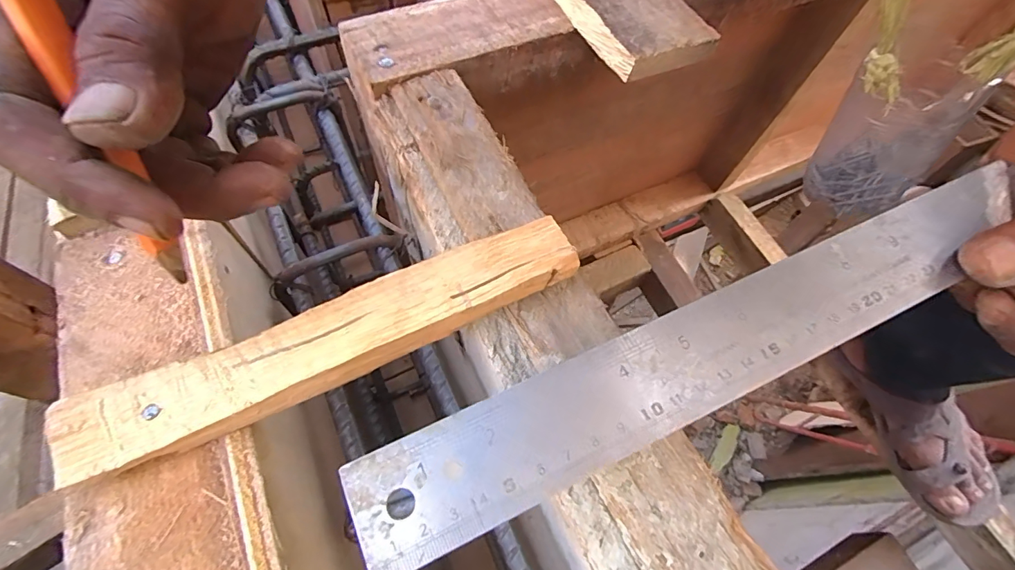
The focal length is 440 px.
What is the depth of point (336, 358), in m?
0.171
